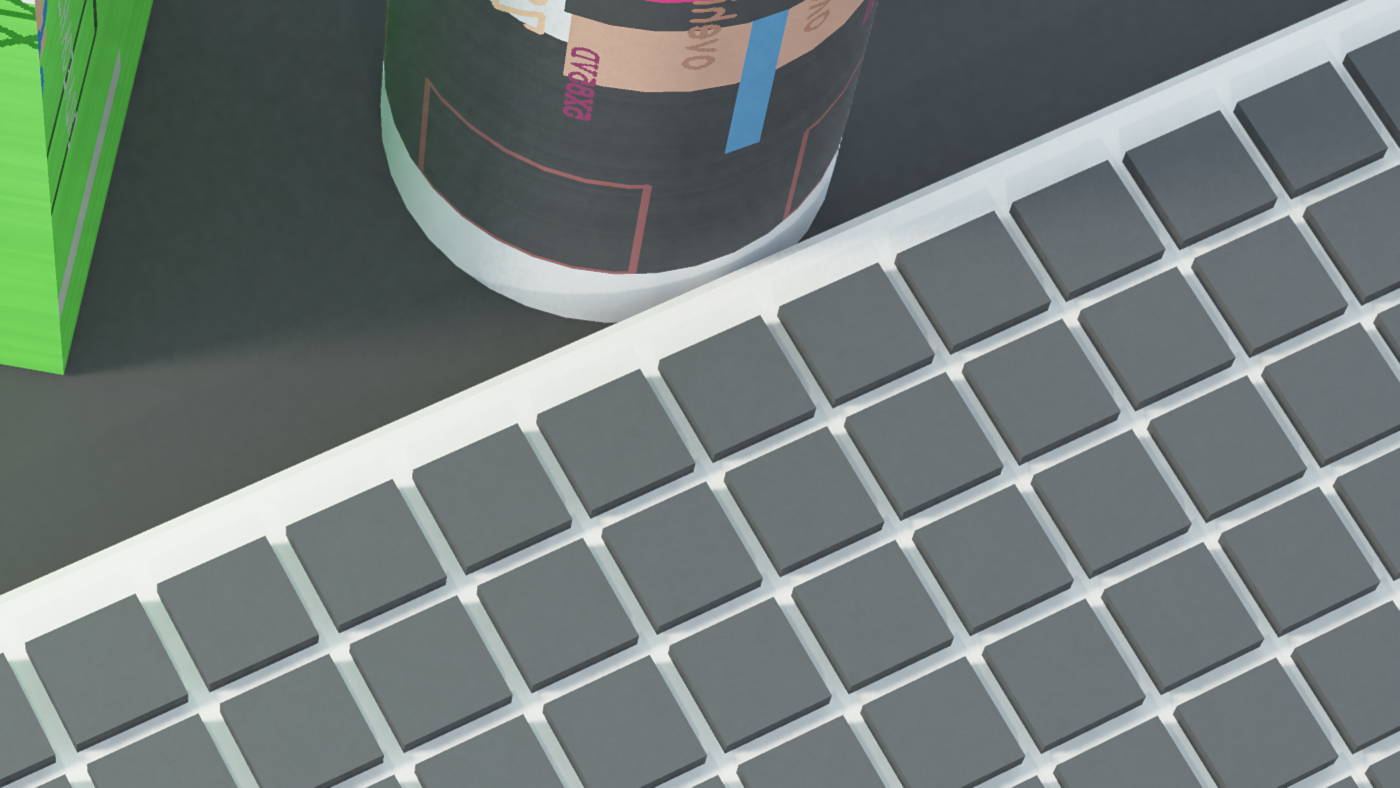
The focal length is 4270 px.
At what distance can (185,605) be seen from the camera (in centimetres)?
56.4

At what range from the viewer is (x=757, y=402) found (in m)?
0.586

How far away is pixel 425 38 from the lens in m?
0.568

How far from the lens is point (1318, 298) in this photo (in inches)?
23.68

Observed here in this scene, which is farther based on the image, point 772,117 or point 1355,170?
point 1355,170

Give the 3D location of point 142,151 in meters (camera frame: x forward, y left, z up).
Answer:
(0.613, 0.080, 0.035)

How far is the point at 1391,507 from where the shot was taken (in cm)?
58.8

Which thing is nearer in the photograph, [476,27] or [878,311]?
[476,27]

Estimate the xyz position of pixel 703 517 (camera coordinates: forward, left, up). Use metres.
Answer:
(0.577, 0.000, -0.017)

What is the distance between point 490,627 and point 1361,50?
0.514 feet

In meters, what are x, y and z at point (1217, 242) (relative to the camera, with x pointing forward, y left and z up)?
(0.607, -0.074, 0.022)

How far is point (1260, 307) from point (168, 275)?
0.506 ft

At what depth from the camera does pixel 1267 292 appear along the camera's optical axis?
0.601 m

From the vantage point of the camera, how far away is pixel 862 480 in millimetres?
585

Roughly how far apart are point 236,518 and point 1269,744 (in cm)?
14.2

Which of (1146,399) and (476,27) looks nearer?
(476,27)

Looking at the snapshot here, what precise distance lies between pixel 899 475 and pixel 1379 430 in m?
0.068

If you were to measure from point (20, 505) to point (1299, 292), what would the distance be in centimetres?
18.1

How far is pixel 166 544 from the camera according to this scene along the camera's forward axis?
0.571 meters

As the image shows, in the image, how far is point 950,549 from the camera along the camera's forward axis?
1.899 feet

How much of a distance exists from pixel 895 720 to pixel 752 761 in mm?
20
